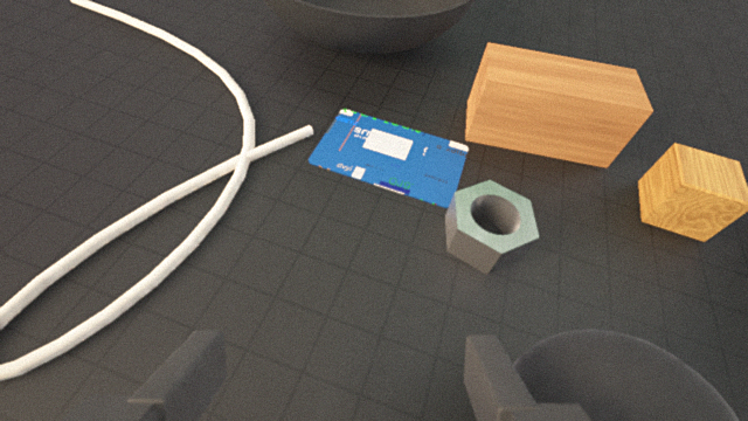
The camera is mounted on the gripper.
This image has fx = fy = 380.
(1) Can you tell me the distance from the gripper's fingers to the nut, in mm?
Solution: about 122mm
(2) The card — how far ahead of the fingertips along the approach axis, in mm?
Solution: about 129mm
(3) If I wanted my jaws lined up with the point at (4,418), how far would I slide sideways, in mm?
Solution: 121mm left
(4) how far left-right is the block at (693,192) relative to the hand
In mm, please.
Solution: 167mm right
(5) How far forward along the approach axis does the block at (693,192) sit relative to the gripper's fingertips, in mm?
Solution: about 91mm
